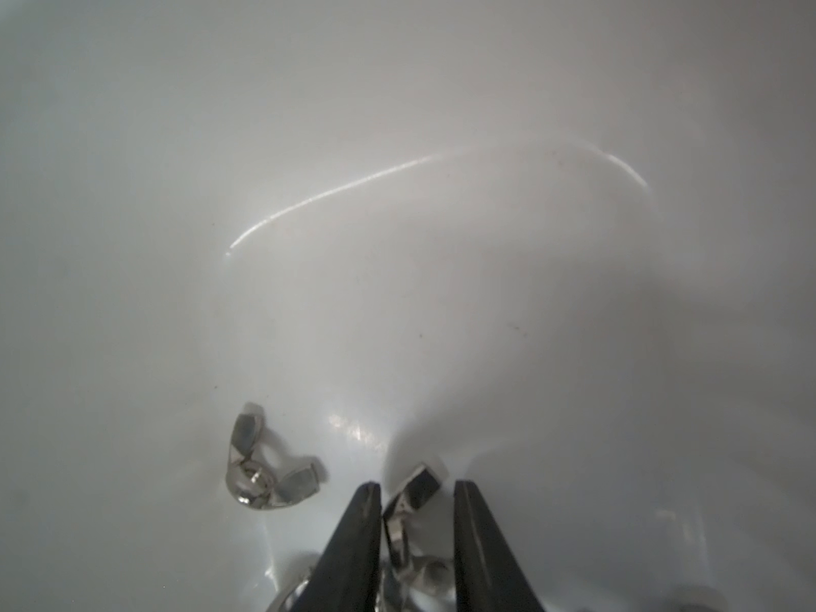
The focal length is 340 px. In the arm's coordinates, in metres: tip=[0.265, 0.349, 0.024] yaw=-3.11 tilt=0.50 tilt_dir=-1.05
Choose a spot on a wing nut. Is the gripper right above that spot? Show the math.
Wing nut: pixel (412, 504)
Where the gripper would land: (423, 499)
Gap right in the picture ~ -0.003 m
Gap up in the picture ~ -0.001 m
Picture right, in the arm's axes = (cos(yaw), sin(yaw)) = (cos(-3.11), sin(-3.11)) = (-1.000, -0.032)
Picture up, in the arm's axes = (-sin(yaw), cos(yaw)) = (0.032, -1.000)
Move = gap right * picture right + gap up * picture up = -0.003 * (-1.000, -0.032) + (-0.001) * (0.032, -1.000) = (0.003, 0.001) m
Goal = tip + move = (0.265, 0.349) + (0.003, 0.001) = (0.268, 0.350) m
Distance to move = sqrt(0.003**2 + 0.001**2) = 0.003 m
Lined up (within 0.02 m)? 0.003 < 0.02, so yes
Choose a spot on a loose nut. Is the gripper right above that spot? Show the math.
Loose nut: pixel (263, 472)
Where the gripper would land: (423, 499)
Gap right in the picture ~ -0.055 m
Gap up in the picture ~ -0.001 m
Picture right, in the arm's axes = (cos(yaw), sin(yaw)) = (cos(-3.11), sin(-3.11)) = (-1.000, -0.032)
Picture up, in the arm's axes = (-sin(yaw), cos(yaw)) = (0.032, -1.000)
Move = gap right * picture right + gap up * picture up = -0.055 * (-1.000, -0.032) + (-0.001) * (0.032, -1.000) = (0.055, 0.003) m
Goal = tip + move = (0.265, 0.349) + (0.055, 0.003) = (0.320, 0.352) m
Distance to move = sqrt(0.055**2 + 0.003**2) = 0.055 m
Lined up (within 0.02 m)? 0.055 >= 0.02, so no
